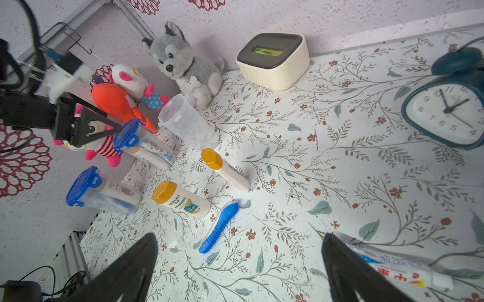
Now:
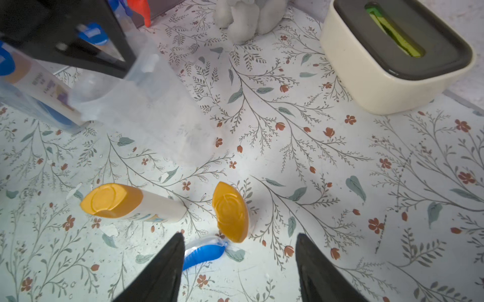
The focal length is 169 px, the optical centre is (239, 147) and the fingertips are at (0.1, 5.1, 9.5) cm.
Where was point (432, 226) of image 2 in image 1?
[340, 117]
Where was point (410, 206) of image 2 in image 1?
[325, 116]
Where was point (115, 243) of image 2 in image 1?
[178, 249]
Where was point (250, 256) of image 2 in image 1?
[253, 200]
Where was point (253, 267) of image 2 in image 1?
[257, 204]
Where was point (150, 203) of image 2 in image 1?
[182, 190]
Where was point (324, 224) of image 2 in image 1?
[285, 156]
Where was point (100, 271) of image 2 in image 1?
[176, 269]
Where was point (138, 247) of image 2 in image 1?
[192, 241]
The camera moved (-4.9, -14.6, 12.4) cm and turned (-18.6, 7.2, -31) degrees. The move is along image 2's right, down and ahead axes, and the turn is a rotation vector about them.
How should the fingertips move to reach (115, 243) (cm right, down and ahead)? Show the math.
Same point in image 1: (178, 249)
Lens distortion: small
With the camera's turn undone = (178, 249) rotated by (18.6, -7.2, 31) degrees = (132, 143)
Disparity in y = 143 - 243 = -100 px
Pixels from centre = 143 - 147 = -4 px
Depth = (focal length * move down - pixels from centre * move ahead) / disparity = (169 * (-14.6) - (-4) * 12.4) / (-100) = (-2467.4 - (-49.6)) / (-100) = -2417.8 / (-100) = 24.2 cm
Right of the camera ~ -17.9 cm
Down from the camera ~ 12.9 cm
Offset = (right, down, depth) - fingertips = (-17.9, 12.9, 24.2) - (0.1, 5.1, 9.5) = (-18.0, 7.8, 14.7) cm
Between the fingers? no
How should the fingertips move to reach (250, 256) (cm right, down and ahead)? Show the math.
Same point in image 1: (253, 200)
Lens distortion: small
With the camera's turn undone = (253, 200) rotated by (18.6, -7.2, 31) degrees = (219, 140)
Disparity in y = 140 - 256 = -116 px
Pixels from centre = 140 - 147 = -7 px
Depth = (focal length * move down - pixels from centre * move ahead) / disparity = (169 * (-14.6) - (-7) * 12.4) / (-116) = (-2467.4 - (-86.8)) / (-116) = -2380.6 / (-116) = 20.5 cm
Right of the camera ~ 1.2 cm
Down from the camera ~ 12.3 cm
Offset = (right, down, depth) - fingertips = (1.2, 12.3, 20.5) - (0.1, 5.1, 9.5) = (1.1, 7.2, 11.0) cm
Between the fingers? no
